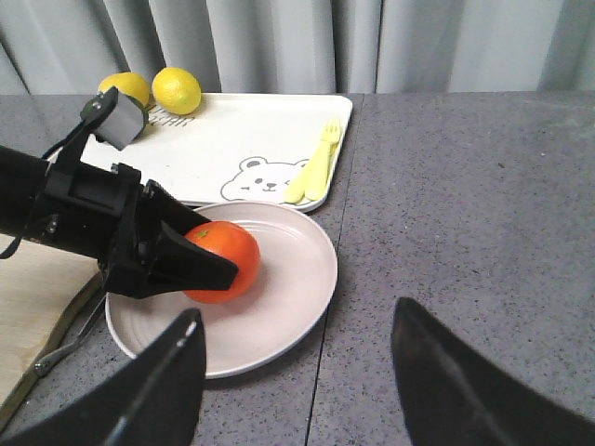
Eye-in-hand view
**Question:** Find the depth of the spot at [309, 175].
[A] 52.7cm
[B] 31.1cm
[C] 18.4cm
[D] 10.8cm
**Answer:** A

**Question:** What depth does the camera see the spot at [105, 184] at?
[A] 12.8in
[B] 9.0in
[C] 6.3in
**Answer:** A

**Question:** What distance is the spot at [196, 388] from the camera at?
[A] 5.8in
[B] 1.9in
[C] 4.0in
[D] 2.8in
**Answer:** C

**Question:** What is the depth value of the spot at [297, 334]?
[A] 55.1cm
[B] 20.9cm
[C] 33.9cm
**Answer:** C

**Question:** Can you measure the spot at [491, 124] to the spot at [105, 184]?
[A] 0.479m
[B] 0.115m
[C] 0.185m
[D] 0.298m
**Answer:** A

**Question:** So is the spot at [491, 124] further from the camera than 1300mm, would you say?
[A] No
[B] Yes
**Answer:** A

